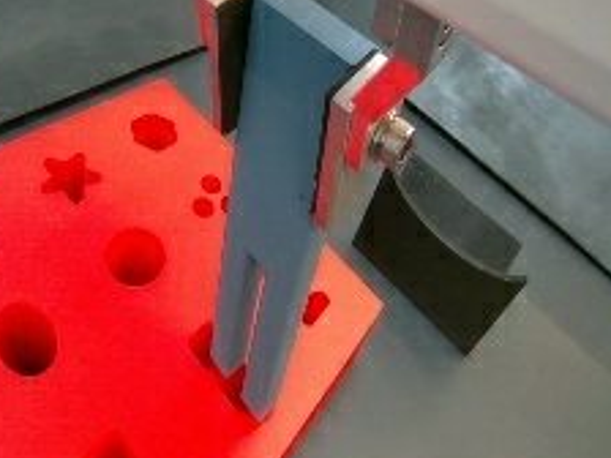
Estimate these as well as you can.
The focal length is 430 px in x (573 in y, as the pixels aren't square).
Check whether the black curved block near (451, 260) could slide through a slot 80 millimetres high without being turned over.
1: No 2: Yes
2: Yes
